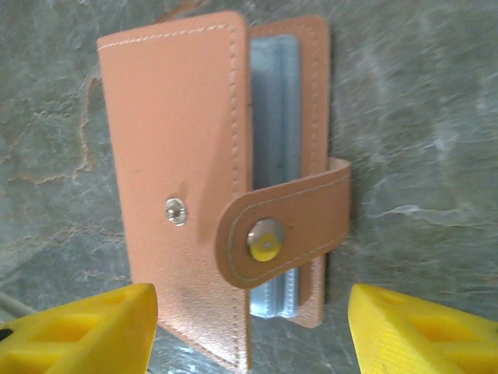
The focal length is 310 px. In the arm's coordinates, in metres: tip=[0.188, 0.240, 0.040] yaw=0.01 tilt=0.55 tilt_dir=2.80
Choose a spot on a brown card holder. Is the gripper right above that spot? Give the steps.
Brown card holder: pixel (177, 75)
Where the gripper would land: (253, 299)
Error right in the image ≈ -0.022 m
Error up in the image ≈ 0.065 m
Image right, in the arm's axes = (cos(yaw), sin(yaw)) = (cos(0.01), sin(0.01)) = (1.000, 0.010)
Image up, in the arm's axes = (-sin(yaw), cos(yaw)) = (-0.010, 1.000)
Move = error right * image right + error up * image up = -0.022 * (1.000, 0.010) + 0.065 * (-0.010, 1.000) = (-0.023, 0.065) m
Goal = tip + move = (0.188, 0.240) + (-0.023, 0.065) = (0.165, 0.305) m
Length of the move = sqrt((-0.023)^2 + 0.065^2) = 0.069 m
Lined up (within 0.02 m)? 0.069 >= 0.02, so no
